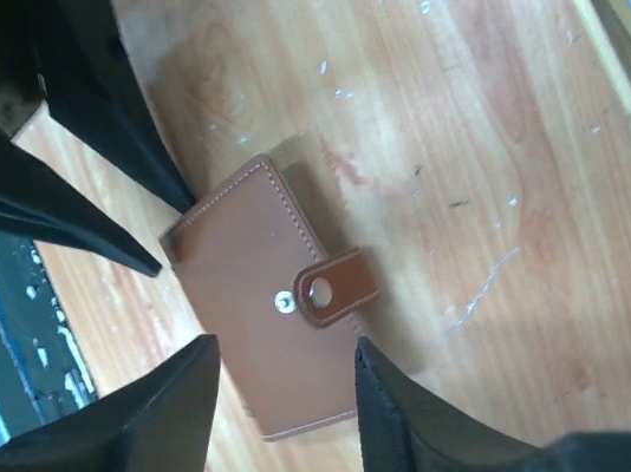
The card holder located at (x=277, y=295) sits 52 millimetres from the gripper's fingertips.
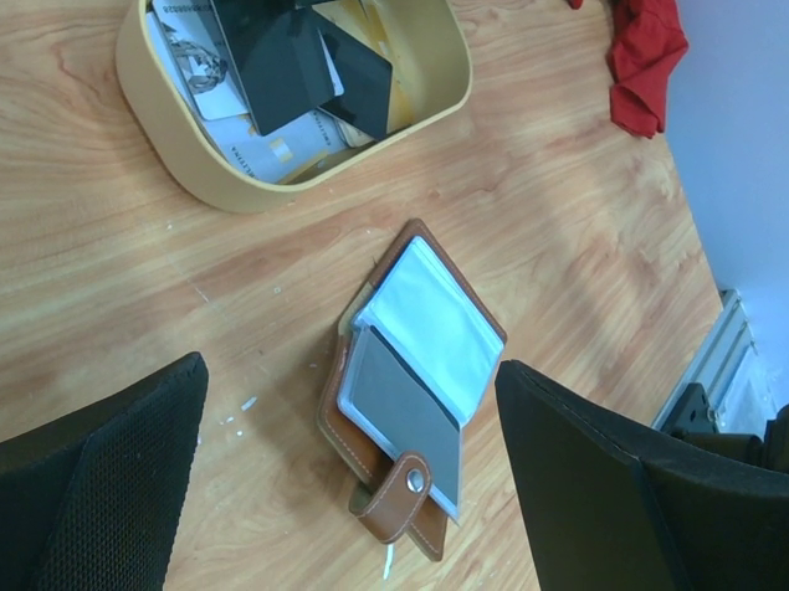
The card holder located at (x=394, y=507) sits 100 millimetres from the gripper's fingertips.
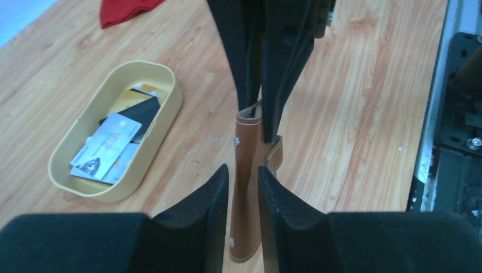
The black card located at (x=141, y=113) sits 239 millimetres from the gripper's fingertips.
